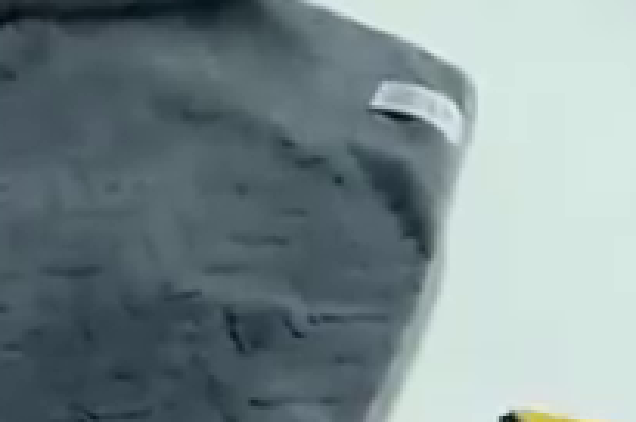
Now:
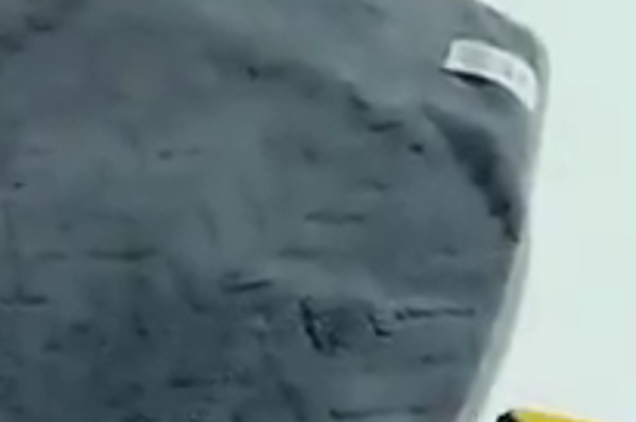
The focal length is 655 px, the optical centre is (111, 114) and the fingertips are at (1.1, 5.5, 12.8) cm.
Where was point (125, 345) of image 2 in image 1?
[74, 346]
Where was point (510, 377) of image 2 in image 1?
[419, 373]
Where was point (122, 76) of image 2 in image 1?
[76, 120]
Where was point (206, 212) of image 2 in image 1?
[145, 236]
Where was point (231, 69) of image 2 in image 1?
[172, 114]
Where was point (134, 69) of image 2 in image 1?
[87, 115]
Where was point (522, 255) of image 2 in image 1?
[435, 269]
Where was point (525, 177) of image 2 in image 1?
[441, 201]
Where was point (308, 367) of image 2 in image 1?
[230, 364]
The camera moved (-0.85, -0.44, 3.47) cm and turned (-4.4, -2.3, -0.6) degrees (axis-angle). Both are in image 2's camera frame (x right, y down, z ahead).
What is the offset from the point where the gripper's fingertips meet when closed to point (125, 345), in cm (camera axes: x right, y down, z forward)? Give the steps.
In image 1: (74, 346)
Lens distortion: small
Without the rotation = (74, 346) rotated by (4.4, 2.3, 0.6) degrees = (99, 290)
Parallax in y = 290 - 345 = -55 px
Pixels from centre = 290 - 114 = 176 px
Depth = (focal length * move down - pixels from centre * move ahead) / parallax = (655 * (-0.44) - 176 * 3.47) / (-55) = (-288.2 - 610.72) / (-55) = -898.92 / (-55) = 16.3 cm
Right of the camera ≈ 0.4 cm
Down from the camera ≈ 6.0 cm
Offset = (right, down, depth) - fingertips = (0.4, 6.0, 16.3) - (1.1, 5.5, 12.8) = (-0.7, 0.5, 3.5) cm
Would the fingertips close on that exact spot? no
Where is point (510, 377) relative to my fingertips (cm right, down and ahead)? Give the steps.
In image 1: (419, 373)
Lens distortion: too large to triangulate
Depth by eye ≈ 16.1 cm
Right of the camera ≈ 12.2 cm
Down from the camera ≈ 8.0 cm
Offset = (right, down, depth) - fingertips = (12.2, 8.0, 16.1) - (1.1, 5.5, 12.8) = (11.1, 2.5, 3.3) cm
Would the fingertips close on that exact spot? no
